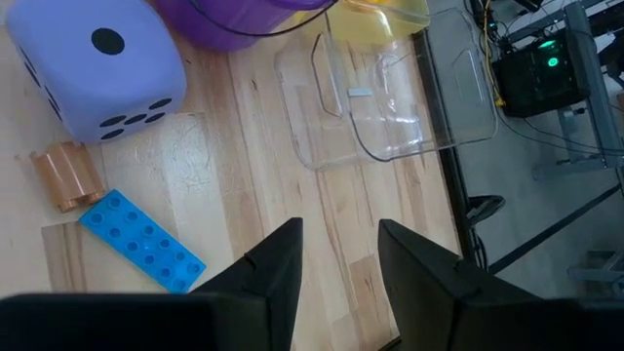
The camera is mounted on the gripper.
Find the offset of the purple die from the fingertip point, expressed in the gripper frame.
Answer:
For the jaws to reach the purple die, they need to travel 5.5in to the left, 2.4in up and 4.2in forward.
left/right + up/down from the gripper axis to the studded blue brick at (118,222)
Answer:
The alignment correction needed for the studded blue brick at (118,222) in gripper coordinates is 6.2in to the left and 2.4in down.
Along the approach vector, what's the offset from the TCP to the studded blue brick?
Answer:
Projected onto the approach axis, the distance from the fingertips to the studded blue brick comes to 4.5in.
